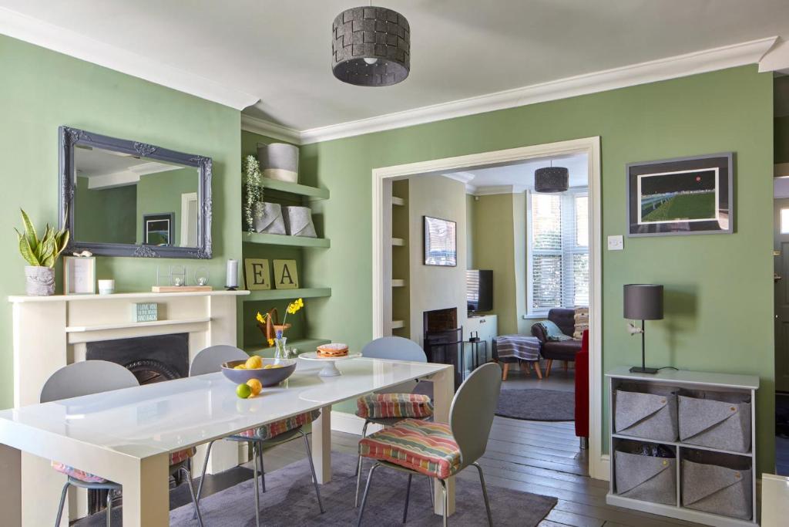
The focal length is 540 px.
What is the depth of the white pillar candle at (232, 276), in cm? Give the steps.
Endpoints: (232, 258), (231, 289)
Physical size ≈ 21.0 cm
Size in the image = √((232 − 231)² + (289 − 258)²) = 31 px
Depth = focal length × physical size / size in the image = 540 × 21.0 / 31 = 365.8 cm
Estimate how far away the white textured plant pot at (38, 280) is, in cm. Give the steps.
Endpoints: (39, 265), (39, 296)
Physical size ≈ 15.3 cm
Size in the image = 296 − 265 = 31 px
Depth = focal length × physical size / size in the image = 540 × 15.3 / 31 = 266.5 cm
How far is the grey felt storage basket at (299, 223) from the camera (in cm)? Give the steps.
Endpoints: (285, 207), (316, 237)
Physical size ≈ 36.5 cm
Size in the image = √((316 − 285)² + (237 − 207)²) = 43 px
Depth = focal length × physical size / size in the image = 540 × 36.5 / 43 = 458.4 cm
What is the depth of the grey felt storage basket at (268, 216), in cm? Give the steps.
Endpoints: (269, 202), (269, 234)
Physical size ≈ 25.2 cm
Size in the image = 234 − 202 = 32 px
Depth = focal length × physical size / size in the image = 540 × 25.2 / 32 = 425.2 cm
